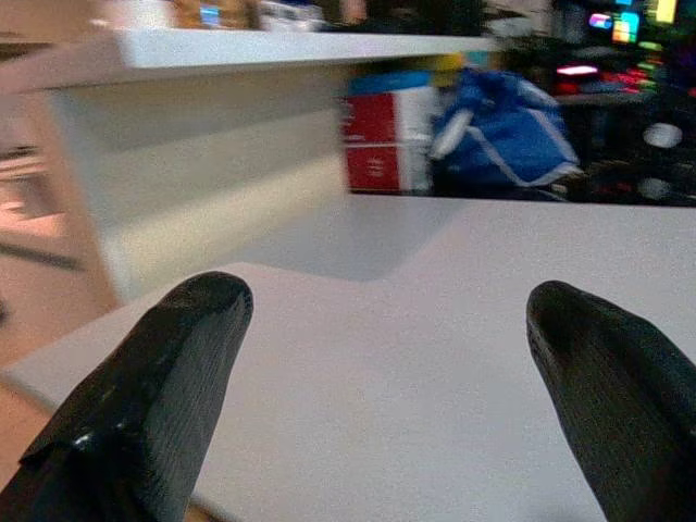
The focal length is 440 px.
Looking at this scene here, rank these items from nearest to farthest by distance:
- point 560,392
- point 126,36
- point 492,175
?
point 560,392 < point 126,36 < point 492,175

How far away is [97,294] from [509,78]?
0.84m

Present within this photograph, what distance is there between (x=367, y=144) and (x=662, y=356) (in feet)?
2.98

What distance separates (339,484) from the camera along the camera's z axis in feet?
0.90

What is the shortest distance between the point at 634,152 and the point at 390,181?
0.52m

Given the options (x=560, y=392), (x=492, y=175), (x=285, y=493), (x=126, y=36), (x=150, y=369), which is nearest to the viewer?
(x=150, y=369)

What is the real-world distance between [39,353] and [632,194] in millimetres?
1068

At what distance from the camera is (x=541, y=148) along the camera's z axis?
0.86 meters

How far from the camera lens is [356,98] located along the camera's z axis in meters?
0.92

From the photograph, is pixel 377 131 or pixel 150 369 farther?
pixel 377 131

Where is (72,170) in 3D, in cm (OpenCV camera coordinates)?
(-33.3, -10.8, 52.3)

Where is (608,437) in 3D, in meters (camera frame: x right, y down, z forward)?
(0.042, 0.029, 0.073)

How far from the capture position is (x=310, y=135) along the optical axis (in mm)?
876

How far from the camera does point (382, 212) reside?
2.618 ft

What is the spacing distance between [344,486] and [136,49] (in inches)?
16.17

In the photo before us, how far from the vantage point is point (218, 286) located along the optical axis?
0.09m

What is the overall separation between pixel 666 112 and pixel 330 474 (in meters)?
1.01

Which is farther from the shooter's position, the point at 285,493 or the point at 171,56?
the point at 171,56

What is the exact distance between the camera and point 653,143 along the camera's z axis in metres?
0.91

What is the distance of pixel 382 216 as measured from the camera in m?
0.78

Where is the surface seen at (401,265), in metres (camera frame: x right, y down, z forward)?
(0.063, 0.007, 0.567)

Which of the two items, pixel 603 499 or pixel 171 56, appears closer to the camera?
pixel 603 499

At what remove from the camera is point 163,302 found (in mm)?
79
